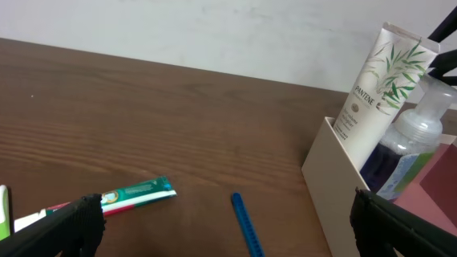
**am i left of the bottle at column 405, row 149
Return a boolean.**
True

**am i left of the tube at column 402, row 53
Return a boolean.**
True

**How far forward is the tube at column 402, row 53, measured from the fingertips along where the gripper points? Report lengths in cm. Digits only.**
16.5

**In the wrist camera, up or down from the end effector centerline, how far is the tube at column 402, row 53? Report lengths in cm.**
up by 1.8

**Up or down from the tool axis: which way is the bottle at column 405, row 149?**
down

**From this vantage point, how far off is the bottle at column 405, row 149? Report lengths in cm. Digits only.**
27.9

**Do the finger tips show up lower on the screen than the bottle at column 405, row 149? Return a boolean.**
True

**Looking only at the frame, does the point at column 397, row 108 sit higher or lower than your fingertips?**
Higher

